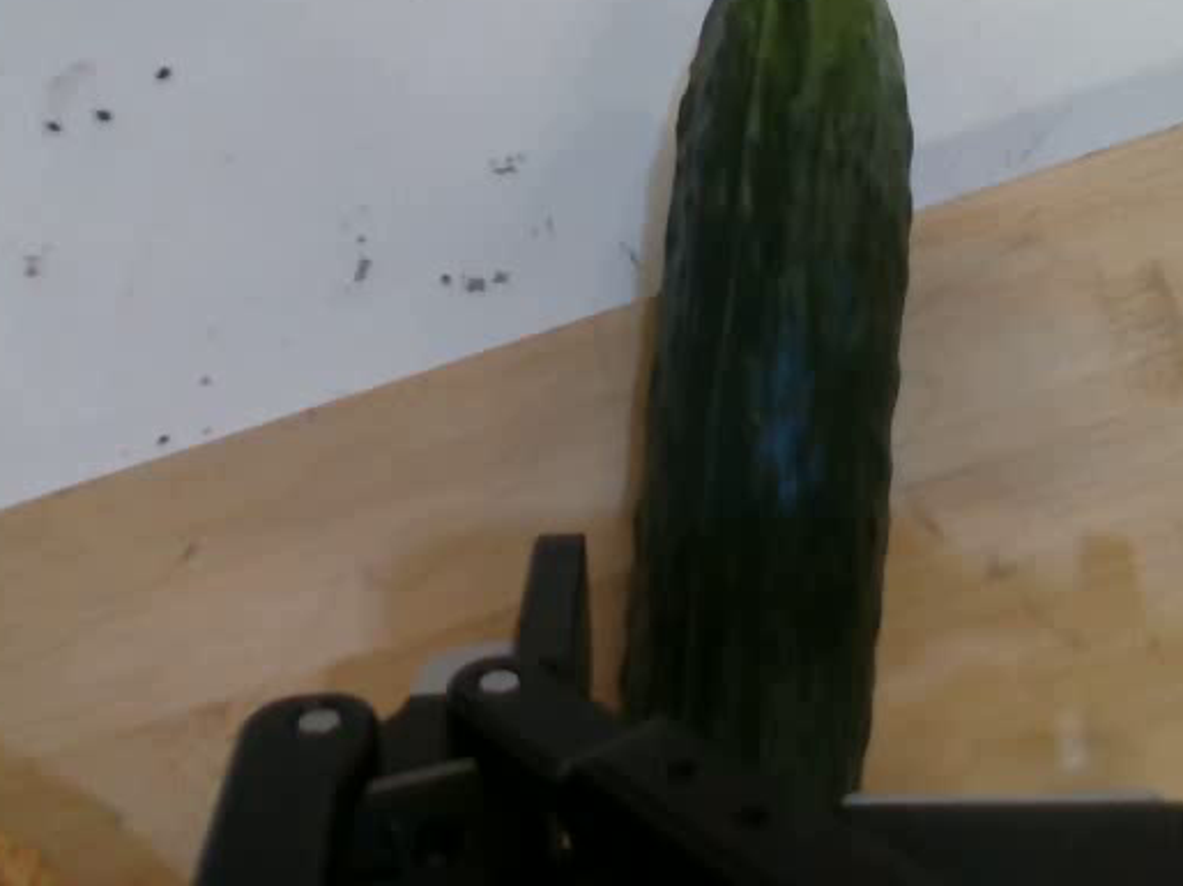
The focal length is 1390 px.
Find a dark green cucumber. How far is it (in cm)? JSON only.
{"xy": [760, 512], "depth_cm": 21.3}
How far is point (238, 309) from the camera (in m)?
0.286
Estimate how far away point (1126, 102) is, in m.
0.271
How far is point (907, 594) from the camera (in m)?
0.244
